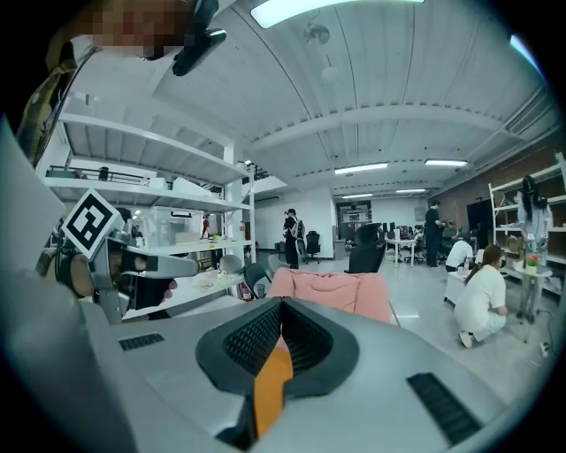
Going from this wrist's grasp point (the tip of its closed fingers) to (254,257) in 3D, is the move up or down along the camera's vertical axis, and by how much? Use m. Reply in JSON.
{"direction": "down", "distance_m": 0.278}

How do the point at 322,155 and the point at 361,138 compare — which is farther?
the point at 322,155

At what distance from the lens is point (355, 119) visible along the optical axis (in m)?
1.473

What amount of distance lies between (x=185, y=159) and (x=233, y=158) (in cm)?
96.7

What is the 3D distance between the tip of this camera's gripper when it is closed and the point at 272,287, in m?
0.716

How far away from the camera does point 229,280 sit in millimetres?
1289

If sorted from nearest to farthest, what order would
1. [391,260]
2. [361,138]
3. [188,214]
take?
1. [188,214]
2. [361,138]
3. [391,260]

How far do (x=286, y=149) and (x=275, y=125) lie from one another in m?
0.746

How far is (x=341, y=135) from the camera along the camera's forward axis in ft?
6.867

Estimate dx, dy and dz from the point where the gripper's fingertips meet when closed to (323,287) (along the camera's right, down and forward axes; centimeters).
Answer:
(22.1, 26.4, 58.5)

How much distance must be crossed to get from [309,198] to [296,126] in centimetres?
314.9

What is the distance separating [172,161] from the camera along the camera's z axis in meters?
0.980

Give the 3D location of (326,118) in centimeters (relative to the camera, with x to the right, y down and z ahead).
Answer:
(64.1, -170.2, 162.4)

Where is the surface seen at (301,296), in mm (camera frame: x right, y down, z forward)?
(95, 386, 718)

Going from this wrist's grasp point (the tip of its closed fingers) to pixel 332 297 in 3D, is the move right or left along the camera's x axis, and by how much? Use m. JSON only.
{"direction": "right", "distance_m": 0.265}

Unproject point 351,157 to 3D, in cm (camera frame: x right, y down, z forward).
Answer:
(165.7, -178.6, 286.2)

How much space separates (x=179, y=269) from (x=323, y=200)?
4942 millimetres

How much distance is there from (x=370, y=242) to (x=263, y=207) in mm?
4957

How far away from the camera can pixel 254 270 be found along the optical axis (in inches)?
51.89

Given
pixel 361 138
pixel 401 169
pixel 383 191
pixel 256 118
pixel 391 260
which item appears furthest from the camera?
pixel 383 191

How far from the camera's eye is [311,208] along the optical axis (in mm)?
4858

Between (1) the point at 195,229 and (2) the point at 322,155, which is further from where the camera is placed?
(2) the point at 322,155

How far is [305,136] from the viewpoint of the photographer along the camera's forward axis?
7.143 feet

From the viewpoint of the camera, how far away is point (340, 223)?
5.026 metres

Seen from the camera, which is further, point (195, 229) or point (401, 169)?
point (401, 169)

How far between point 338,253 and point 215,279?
4505mm

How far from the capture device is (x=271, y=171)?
307.6cm
